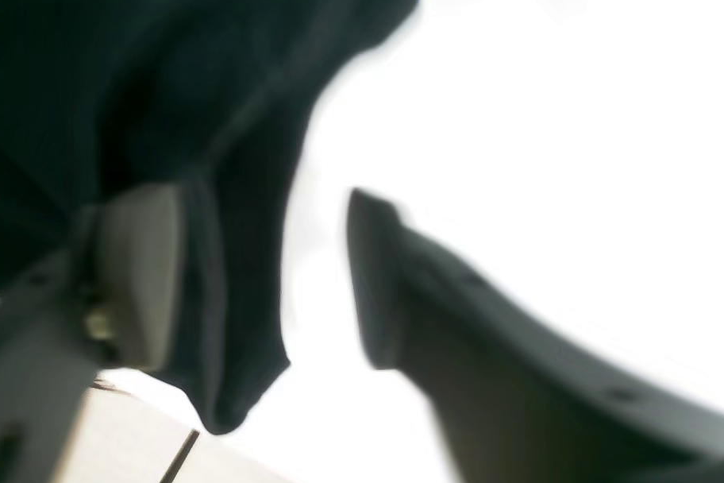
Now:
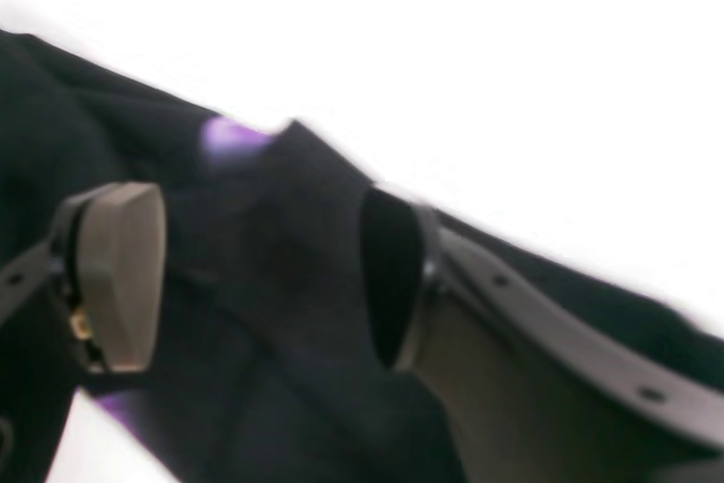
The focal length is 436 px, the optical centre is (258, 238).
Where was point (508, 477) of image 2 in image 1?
on the gripper
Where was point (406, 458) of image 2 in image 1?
[295, 42]
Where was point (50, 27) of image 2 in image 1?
out of view
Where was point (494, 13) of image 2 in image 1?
out of view
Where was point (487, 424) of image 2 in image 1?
on the gripper
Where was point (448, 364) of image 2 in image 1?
on the gripper
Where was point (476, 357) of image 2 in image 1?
on the gripper
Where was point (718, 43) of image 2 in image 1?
out of view
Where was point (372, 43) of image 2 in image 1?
out of view
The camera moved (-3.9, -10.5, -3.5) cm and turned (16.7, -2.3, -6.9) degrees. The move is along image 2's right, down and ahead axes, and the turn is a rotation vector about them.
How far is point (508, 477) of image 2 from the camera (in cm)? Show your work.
Match in image 1: it moves with the camera, so can't triangulate
Depth ~ 6.8 cm
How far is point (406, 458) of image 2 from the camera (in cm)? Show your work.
Match in image 1: (295, 42)
Lens distortion: small
Without the rotation = (295, 42) rotated by (-16.7, 2.3, 6.9) degrees = (323, 186)
Disparity in y = 186 - 458 = -272 px
Pixels from centre = 186 - 238 = -52 px
Depth = (focal length * move down - pixels from centre * move ahead) / disparity = (436 * (-10.5) - (-52) * (-3.5)) / (-272) = (-4578 - 182) / (-272) = -4760 / (-272) = 17.5 cm
